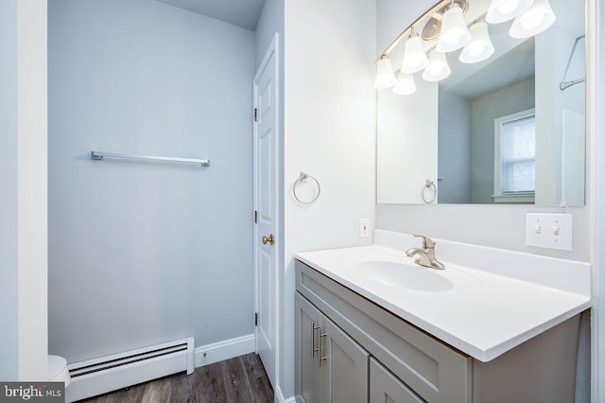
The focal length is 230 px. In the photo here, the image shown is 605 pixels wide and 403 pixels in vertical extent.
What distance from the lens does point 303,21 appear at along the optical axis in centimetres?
122

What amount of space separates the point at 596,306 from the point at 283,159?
1.19 m

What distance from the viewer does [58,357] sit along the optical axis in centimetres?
121

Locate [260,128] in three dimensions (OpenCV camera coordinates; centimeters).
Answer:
(-30, -52, 165)

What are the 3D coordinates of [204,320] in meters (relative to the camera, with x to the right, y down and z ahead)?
(-0.69, 0.84, 1.65)

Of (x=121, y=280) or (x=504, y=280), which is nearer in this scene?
(x=504, y=280)

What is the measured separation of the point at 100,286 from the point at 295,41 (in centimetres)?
179

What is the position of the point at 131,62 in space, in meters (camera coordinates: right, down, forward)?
(-1.08, -0.87, 1.48)

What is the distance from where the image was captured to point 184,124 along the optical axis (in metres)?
1.60

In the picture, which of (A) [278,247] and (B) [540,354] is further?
(A) [278,247]

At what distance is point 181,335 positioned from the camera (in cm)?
159

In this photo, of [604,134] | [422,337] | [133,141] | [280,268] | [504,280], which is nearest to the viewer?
[422,337]

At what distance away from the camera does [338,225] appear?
1.34 metres

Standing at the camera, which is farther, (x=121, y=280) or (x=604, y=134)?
(x=121, y=280)

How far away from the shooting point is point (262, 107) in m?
1.60

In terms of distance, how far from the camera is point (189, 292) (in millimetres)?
1615

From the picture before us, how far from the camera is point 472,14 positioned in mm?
976

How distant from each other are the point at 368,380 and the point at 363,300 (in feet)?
0.77

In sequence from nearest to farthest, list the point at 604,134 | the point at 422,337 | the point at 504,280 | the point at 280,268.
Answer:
the point at 422,337 < the point at 604,134 < the point at 504,280 < the point at 280,268

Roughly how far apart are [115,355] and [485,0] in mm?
2596

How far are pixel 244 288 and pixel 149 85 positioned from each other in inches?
60.2

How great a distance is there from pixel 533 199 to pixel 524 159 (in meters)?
0.15

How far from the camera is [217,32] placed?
1684mm
